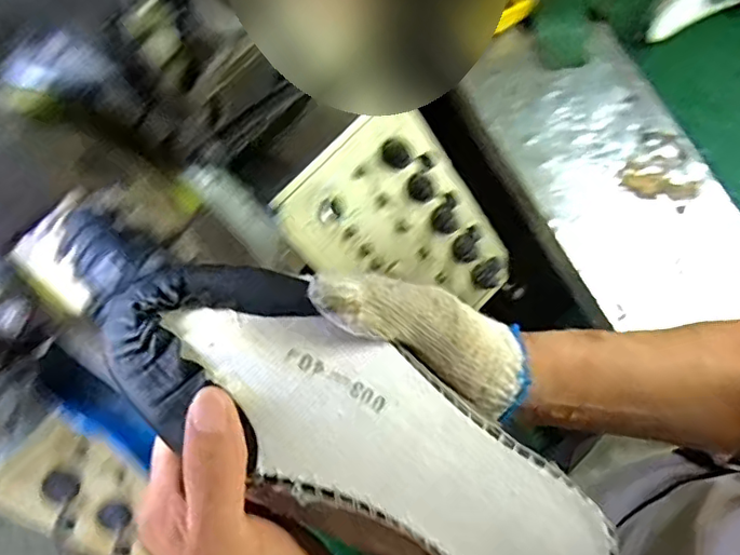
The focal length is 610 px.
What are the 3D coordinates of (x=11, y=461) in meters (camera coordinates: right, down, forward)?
(-0.388, 0.200, 0.671)

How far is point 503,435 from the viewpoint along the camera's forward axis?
0.296 metres

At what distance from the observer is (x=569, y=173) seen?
82.9cm

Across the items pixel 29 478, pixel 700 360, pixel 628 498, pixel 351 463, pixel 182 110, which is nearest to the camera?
pixel 351 463

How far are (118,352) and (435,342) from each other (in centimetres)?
14.5

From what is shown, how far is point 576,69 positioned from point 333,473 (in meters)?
0.758

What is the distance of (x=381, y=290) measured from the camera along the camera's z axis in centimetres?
27.8

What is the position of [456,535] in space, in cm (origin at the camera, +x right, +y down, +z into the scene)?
(4.0, 12.0, 27.7)

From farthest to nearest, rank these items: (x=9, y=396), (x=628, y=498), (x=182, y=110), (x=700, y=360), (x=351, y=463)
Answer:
(x=9, y=396), (x=628, y=498), (x=182, y=110), (x=700, y=360), (x=351, y=463)

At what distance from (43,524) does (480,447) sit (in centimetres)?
59.0

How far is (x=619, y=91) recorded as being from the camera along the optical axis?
82.3 cm

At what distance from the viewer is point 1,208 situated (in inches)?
10.19

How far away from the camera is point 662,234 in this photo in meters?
0.811

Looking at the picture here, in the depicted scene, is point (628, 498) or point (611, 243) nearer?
point (628, 498)

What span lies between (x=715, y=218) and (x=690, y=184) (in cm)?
5.7

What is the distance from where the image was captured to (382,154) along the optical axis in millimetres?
763

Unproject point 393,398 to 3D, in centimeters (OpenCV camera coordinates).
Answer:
(1.1, 5.7, 28.2)

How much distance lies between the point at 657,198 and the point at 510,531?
664 mm

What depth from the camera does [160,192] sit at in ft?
1.471

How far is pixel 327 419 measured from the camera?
0.272 meters

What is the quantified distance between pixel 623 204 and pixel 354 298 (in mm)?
663

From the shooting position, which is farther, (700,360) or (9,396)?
(9,396)

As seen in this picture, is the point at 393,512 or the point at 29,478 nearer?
the point at 393,512
